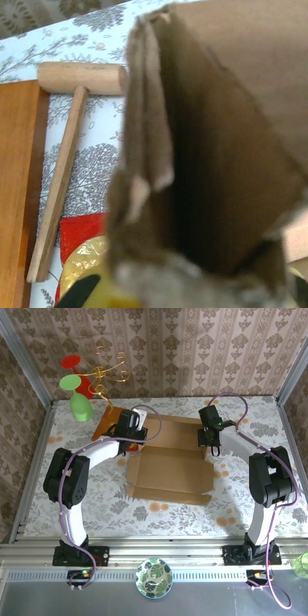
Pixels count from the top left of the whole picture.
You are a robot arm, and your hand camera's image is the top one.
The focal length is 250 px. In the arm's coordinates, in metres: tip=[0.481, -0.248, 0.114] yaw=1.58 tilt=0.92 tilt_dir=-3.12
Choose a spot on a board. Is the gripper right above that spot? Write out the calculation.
Board: pixel (3, 205)
Spot straight below the gripper: (192, 261)
Gap right in the image ≈ -0.134 m
Gap up in the image ≈ 0.037 m
Image right, in the arm's axes = (cos(yaw), sin(yaw)) = (cos(1.58), sin(1.58)) = (-0.009, 1.000)
Image up, in the arm's axes = (-sin(yaw), cos(yaw)) = (-1.000, -0.009)
Move = gap right × image right + gap up × image up = -0.134 × (-0.009, 1.000) + 0.037 × (-1.000, -0.009) = (-0.036, -0.134) m
Target = tip + move = (0.481, -0.248) + (-0.036, -0.134) = (0.445, -0.382) m
Distance to move = √((-0.036)² + (-0.134)²) = 0.139 m
Lined up (within 0.02 m)? 0.139 ≥ 0.02, so no
